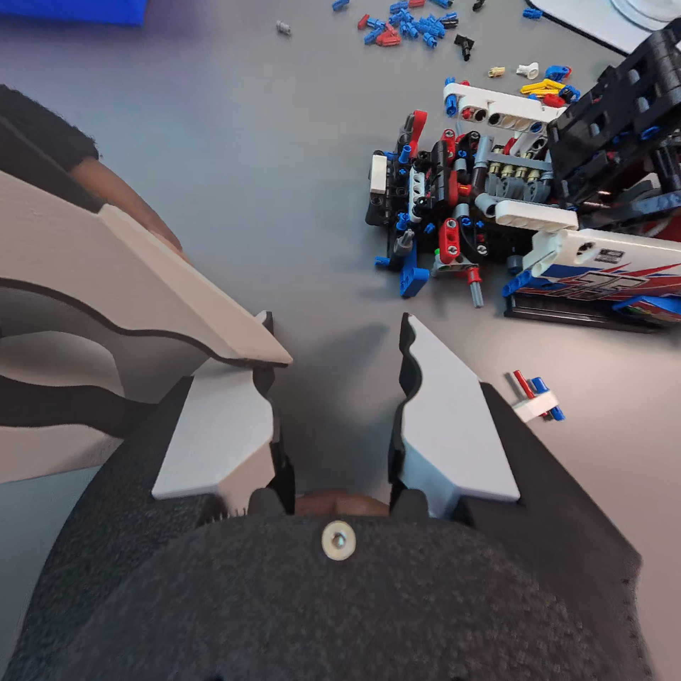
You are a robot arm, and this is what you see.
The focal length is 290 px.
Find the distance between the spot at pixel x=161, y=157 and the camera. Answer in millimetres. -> I'd estimate 175 mm.
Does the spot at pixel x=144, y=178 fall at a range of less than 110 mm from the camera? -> No
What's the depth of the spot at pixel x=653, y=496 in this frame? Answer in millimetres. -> Somewhere near 148 mm.
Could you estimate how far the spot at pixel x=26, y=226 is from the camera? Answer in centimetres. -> About 5 cm from the camera.
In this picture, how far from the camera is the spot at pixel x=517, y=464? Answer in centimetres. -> Roughly 7 cm.
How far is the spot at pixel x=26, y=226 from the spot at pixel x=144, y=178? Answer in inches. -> My estimate is 6 in.
